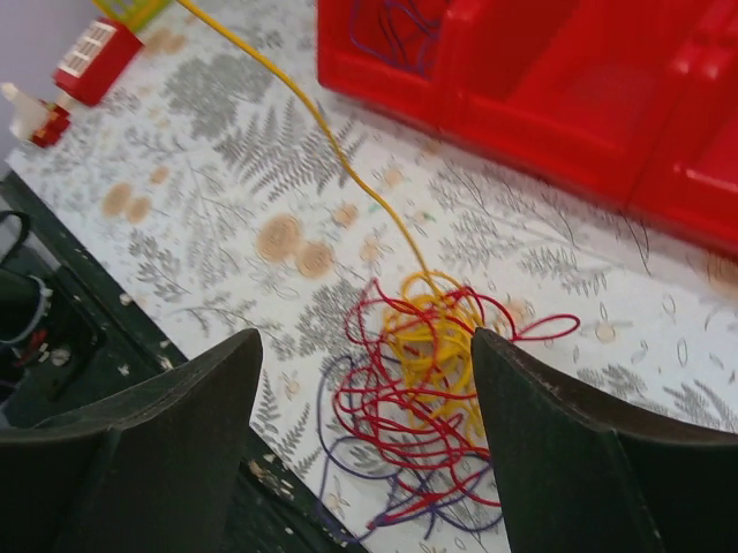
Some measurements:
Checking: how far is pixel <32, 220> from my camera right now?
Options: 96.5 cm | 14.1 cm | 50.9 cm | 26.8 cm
50.9 cm
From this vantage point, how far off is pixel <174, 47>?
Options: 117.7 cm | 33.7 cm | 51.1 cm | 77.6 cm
51.1 cm
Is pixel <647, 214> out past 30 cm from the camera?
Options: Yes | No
No
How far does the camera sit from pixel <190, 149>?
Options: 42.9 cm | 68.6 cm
42.9 cm
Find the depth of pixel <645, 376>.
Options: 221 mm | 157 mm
221 mm
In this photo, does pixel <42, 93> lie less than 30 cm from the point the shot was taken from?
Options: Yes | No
No
